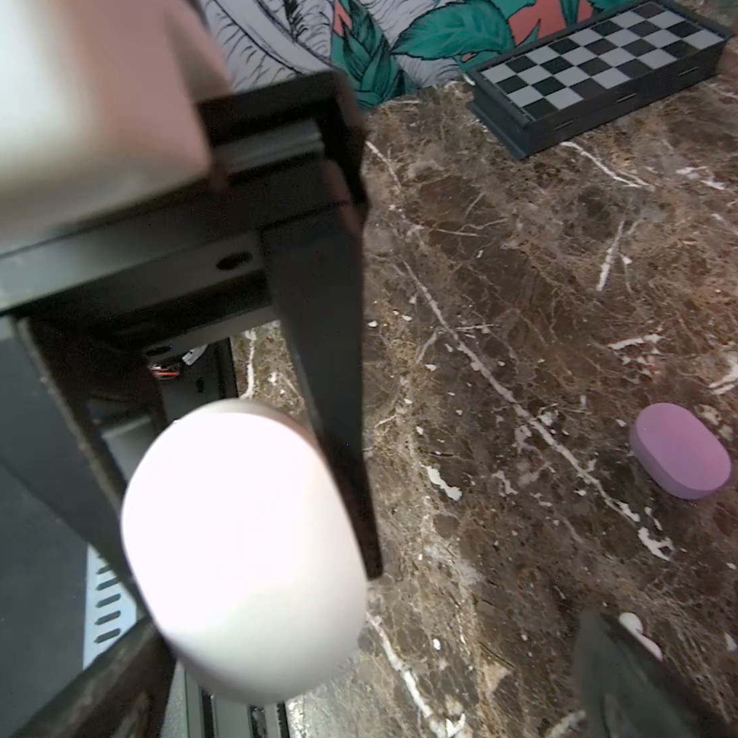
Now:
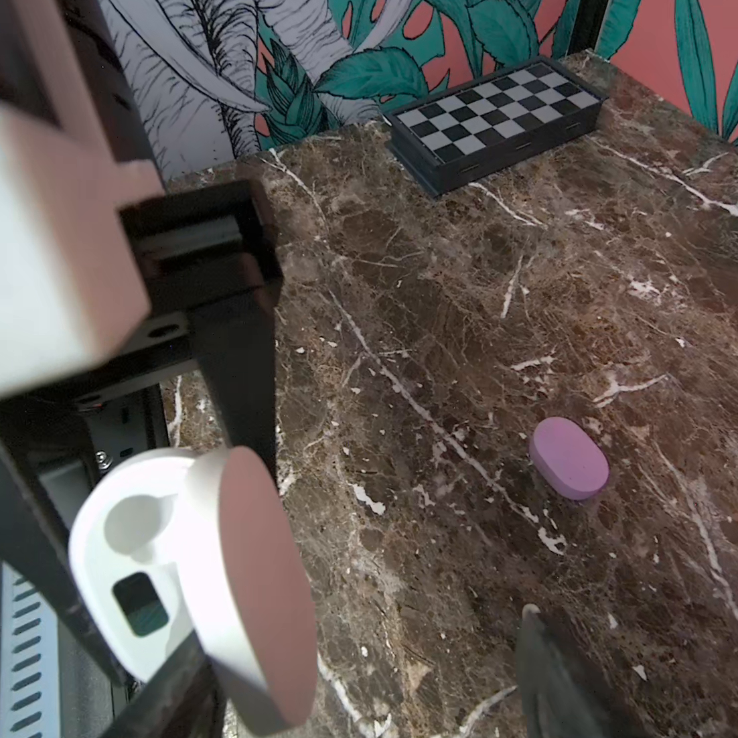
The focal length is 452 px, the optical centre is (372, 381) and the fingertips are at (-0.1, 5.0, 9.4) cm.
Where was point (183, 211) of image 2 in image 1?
[259, 110]
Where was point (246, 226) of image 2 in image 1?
[329, 129]
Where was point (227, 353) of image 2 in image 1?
[308, 283]
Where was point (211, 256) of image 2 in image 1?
[289, 167]
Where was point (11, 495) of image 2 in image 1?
[67, 444]
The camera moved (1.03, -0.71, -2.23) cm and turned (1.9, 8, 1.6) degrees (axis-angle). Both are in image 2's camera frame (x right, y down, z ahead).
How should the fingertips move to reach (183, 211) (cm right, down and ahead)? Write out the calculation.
Same point in image 1: (259, 110)
Lens distortion: small
Without the rotation = (259, 110) rotated by (-1.9, -8, -1.6) degrees = (184, 122)
Shift in y = 122 - 211 = -89 px
Pixels from centre = 122 - 381 = -259 px
Depth = (focal length * move down - pixels from centre * move ahead) / shift = (452 * (-0.71) - (-259) * (-2.23)) / (-89) = (-320.92 - 577.57) / (-89) = -898.49 / (-89) = 10.1 cm
Right of the camera ~ -4.2 cm
Down from the camera ~ -3.6 cm
From the fingertips = (right, down, depth) - fingertips = (-4.2, -3.6, 10.1) - (-0.1, 5.0, 9.4) = (-4.1, -8.6, 0.7) cm
Between the fingers? no
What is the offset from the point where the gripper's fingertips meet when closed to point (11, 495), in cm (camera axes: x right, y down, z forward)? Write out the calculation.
Same point in image 1: (67, 444)
Lens distortion: small
Without the rotation = (67, 444) rotated by (-1.9, -8, -1.6) degrees = (-35, 478)
Shift in x = -35 - 11 = -46 px
Pixels from centre = -35 - 372 = -407 px
Depth = (focal length * move right - pixels from centre * move ahead) / shift = (452 * 1.03 - (-407) * (-2.23)) / (-46) = (465.56 - 907.61) / (-46) = -442.05 / (-46) = 9.6 cm
Right of the camera = (x - centre x) * depth / focal length = (11 - 372) * 9.6 / 452 = -7.7 cm
Down from the camera = (y - centre y) * depth / focal length = (495 - 381) * 9.6 / 452 = 2.4 cm
From the fingertips = (right, down, depth) - fingertips = (-7.7, 2.4, 9.6) - (-0.1, 5.0, 9.4) = (-7.6, -2.6, 0.2) cm
Between the fingers? no
